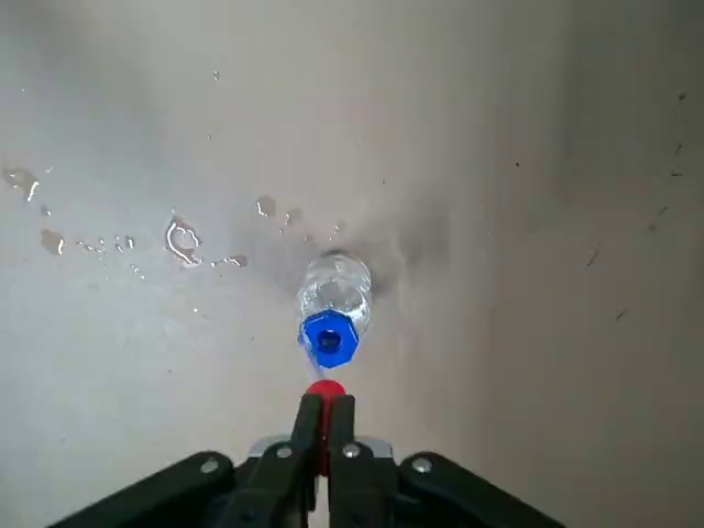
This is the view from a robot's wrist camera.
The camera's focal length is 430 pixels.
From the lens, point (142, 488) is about 9.4cm away.
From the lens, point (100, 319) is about 38.6cm away.
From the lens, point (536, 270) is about 34.7cm away.
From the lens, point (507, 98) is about 31.2cm away.
